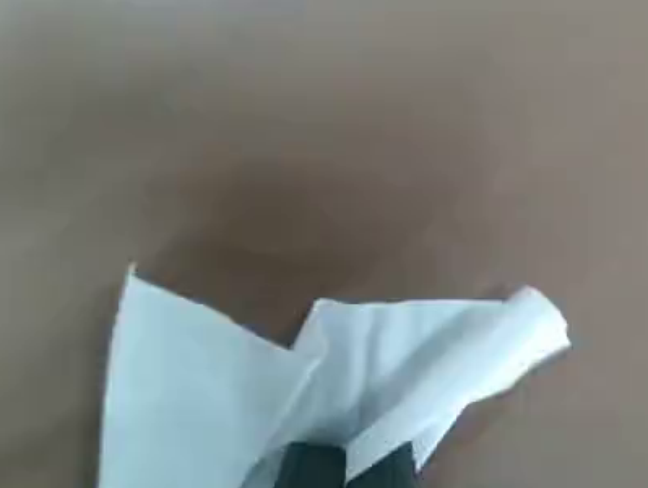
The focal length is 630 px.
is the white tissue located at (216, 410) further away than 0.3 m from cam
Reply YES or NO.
NO.
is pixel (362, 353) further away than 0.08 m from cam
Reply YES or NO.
YES.
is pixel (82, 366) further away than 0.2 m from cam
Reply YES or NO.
NO.
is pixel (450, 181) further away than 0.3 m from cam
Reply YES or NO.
NO.
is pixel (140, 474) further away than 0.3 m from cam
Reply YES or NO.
NO.
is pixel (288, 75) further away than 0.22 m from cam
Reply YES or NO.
NO.
